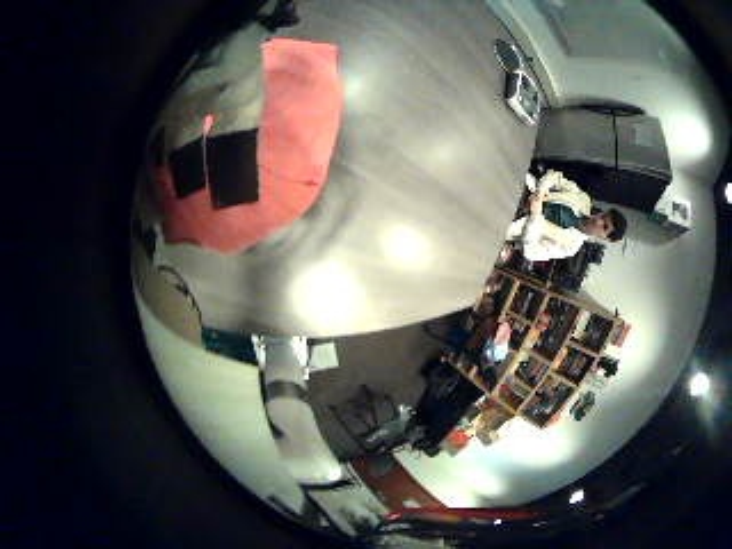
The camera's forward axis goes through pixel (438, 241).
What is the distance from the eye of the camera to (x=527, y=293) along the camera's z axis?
1.835 metres

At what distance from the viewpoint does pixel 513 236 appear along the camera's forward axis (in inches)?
44.43

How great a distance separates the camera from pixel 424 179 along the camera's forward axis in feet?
1.074

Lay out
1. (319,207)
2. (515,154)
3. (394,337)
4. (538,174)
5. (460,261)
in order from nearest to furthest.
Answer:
(319,207) → (460,261) → (515,154) → (538,174) → (394,337)

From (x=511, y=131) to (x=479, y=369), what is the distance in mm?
1670

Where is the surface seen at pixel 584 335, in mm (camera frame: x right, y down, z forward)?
(1452, 934, 1241)

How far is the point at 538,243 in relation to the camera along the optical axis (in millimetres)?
1031

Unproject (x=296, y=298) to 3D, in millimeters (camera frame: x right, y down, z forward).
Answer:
(-237, 94, 223)

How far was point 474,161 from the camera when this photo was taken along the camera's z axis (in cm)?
40.3

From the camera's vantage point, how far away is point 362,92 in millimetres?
205

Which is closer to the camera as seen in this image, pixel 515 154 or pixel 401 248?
pixel 401 248

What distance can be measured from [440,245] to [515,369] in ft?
6.748

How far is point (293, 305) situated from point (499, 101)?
0.706m

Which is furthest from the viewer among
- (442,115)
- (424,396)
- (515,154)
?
(424,396)

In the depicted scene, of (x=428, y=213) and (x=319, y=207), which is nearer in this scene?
(x=319, y=207)

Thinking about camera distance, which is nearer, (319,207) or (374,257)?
(319,207)

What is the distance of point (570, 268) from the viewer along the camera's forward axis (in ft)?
5.060

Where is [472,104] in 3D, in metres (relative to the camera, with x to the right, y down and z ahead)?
(0.082, -0.342, 0.350)

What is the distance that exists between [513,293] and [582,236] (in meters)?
1.112

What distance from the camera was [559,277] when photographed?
161.3 centimetres

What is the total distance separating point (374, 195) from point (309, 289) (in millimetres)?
193

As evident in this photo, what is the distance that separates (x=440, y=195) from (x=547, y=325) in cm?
199.4

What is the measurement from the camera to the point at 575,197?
3.008 feet
